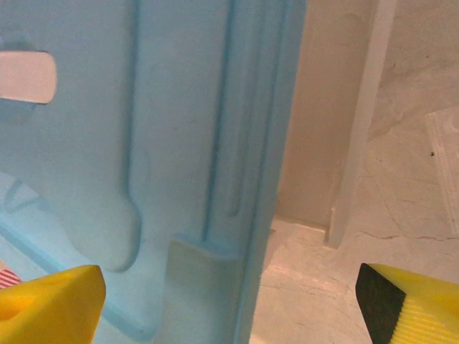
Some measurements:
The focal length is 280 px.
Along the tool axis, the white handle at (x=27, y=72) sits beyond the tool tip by 8 centimetres.
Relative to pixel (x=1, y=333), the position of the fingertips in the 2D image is higher.
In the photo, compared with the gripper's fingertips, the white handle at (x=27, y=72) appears higher.
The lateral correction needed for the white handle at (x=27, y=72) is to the left.
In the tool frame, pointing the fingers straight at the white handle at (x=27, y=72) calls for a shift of 10 centimetres left and 6 centimetres up.
